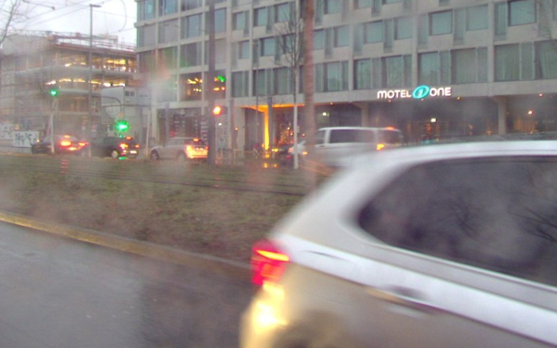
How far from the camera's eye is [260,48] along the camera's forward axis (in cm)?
5208

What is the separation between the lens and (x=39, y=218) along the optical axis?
8951 mm

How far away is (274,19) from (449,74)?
18350 millimetres

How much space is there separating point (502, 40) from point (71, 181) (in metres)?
30.3

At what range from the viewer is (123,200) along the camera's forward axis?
39.7 ft

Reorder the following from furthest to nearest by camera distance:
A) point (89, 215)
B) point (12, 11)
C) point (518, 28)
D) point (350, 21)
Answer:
point (350, 21), point (518, 28), point (12, 11), point (89, 215)

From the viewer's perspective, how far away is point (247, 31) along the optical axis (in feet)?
174

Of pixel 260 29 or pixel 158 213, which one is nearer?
pixel 158 213

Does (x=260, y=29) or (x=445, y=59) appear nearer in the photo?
(x=445, y=59)

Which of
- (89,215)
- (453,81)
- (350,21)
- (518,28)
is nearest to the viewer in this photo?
(89,215)

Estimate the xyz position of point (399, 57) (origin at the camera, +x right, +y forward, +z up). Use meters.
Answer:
(9.14, 41.98, 8.53)

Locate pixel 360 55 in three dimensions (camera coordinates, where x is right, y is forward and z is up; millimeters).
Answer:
(6517, 44271, 9182)

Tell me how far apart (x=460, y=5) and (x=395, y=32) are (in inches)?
219

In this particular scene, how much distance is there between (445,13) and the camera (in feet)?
129

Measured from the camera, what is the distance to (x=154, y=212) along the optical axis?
9.78 m

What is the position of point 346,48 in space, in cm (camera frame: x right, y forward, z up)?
(557, 4552, 999)

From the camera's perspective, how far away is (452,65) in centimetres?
3933

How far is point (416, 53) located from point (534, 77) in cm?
863

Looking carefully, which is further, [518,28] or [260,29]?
[260,29]

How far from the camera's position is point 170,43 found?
64493mm

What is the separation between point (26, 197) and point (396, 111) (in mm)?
36031

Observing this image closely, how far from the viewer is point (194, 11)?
6127 centimetres

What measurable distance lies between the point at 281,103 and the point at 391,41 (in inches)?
473
